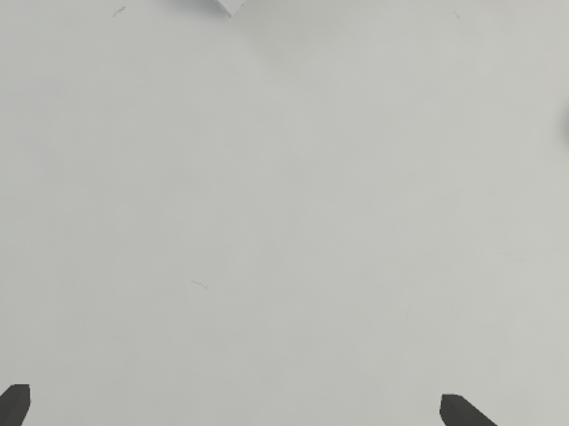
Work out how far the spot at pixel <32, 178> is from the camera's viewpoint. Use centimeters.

26.1 cm

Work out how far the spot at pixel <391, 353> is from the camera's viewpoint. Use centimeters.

30.5 cm

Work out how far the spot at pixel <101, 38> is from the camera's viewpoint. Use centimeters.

25.2 cm

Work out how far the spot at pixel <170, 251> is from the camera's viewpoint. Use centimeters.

27.8 cm

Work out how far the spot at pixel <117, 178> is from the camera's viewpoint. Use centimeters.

26.7 cm

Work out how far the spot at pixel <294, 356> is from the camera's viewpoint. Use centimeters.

29.9 cm

